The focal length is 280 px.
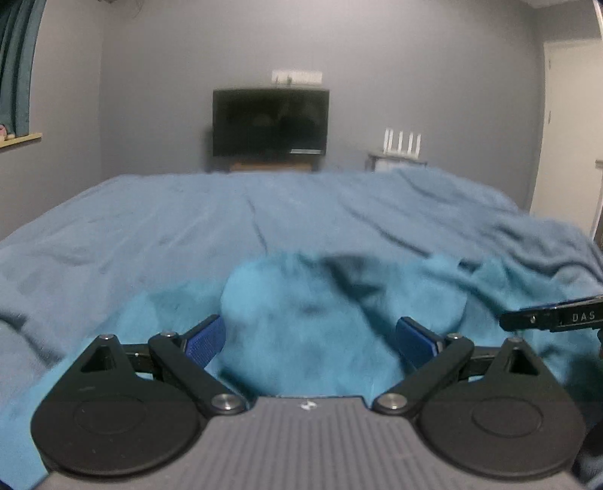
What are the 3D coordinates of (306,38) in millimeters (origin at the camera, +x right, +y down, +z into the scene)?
(25, -1708, 1876)

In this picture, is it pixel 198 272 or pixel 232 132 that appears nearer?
pixel 198 272

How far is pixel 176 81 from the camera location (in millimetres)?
1949

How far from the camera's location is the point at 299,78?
201.3cm

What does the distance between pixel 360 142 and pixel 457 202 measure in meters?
1.552

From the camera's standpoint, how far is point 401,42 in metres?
1.881

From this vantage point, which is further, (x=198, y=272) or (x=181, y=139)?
(x=181, y=139)

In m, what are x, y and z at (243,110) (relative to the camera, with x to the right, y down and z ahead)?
(-0.431, -0.994, 1.891)

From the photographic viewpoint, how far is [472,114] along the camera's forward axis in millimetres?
2104

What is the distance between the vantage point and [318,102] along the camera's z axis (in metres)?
1.905

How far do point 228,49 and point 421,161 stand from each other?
1.891m

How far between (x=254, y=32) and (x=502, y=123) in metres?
2.463

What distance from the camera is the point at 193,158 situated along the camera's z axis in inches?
86.79

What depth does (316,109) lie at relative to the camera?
6.328 ft

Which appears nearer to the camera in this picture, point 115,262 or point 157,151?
point 115,262

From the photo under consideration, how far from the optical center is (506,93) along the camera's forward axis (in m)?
1.990

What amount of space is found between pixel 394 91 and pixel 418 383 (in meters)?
2.520
